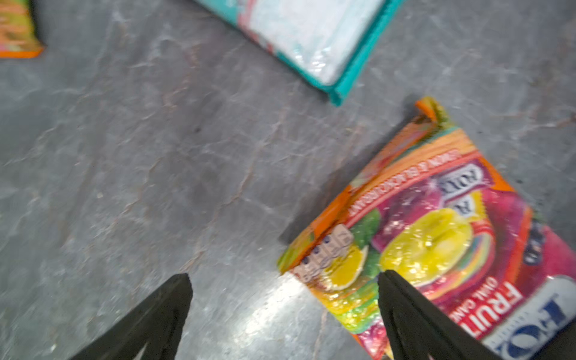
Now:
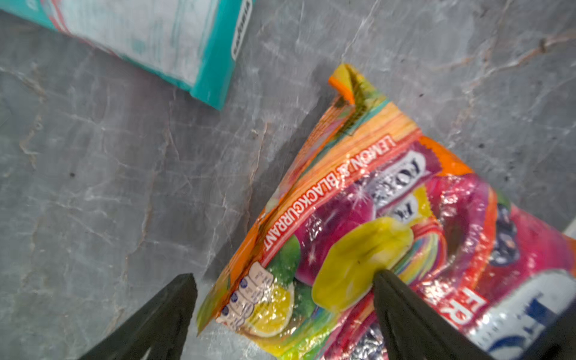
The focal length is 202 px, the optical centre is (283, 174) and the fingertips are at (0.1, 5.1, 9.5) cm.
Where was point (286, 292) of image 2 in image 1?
[359, 253]
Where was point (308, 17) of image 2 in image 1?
[407, 57]
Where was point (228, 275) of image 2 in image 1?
[311, 232]
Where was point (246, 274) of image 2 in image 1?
[329, 232]
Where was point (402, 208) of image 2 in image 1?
[461, 204]
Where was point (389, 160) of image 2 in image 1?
[455, 166]
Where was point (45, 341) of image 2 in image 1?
[127, 265]
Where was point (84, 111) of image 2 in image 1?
[223, 84]
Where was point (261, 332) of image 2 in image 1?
[333, 283]
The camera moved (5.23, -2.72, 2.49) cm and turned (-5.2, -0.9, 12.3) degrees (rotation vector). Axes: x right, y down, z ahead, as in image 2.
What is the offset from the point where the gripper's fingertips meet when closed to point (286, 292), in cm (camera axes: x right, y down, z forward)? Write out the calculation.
Match in image 1: (359, 253)
Lens distortion: small
Without the rotation = (359, 253) rotated by (5.2, 0.9, -12.3) degrees = (373, 215)
Parallax in x = 373 - 286 = 87 px
Pixels from centre = 373 - 283 = 90 px
Depth = (focal length * move right - pixels from centre * move ahead) / parallax = (202 * 5.23 - 90 * 2.49) / 87 = (1056.46 - 224.1) / 87 = 832.36 / 87 = 9.6 cm
Right of the camera ~ 0.2 cm
Down from the camera ~ 5.2 cm
Offset = (right, down, depth) - fingertips = (0.2, 5.2, 9.6) - (0.1, 5.1, 9.5) = (0.1, 0.1, 0.1) cm
Between the fingers? yes
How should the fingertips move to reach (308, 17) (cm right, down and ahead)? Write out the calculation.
Match in image 1: (407, 57)
Lens distortion: small
Without the rotation = (407, 57) rotated by (5.2, 0.9, -12.3) degrees = (388, 3)
Parallax in x = 388 - 308 = 80 px
Pixels from centre = 388 - 283 = 105 px
Depth = (focal length * move right - pixels from centre * move ahead) / parallax = (202 * 5.23 - 105 * 2.49) / 80 = (1056.46 - 261.45) / 80 = 795.01 / 80 = 9.9 cm
Right of the camera ~ 1.2 cm
Down from the camera ~ -7.2 cm
Offset = (right, down, depth) - fingertips = (1.2, -7.2, 9.9) - (0.1, 5.1, 9.5) = (1.1, -12.3, 0.4) cm
Between the fingers? no
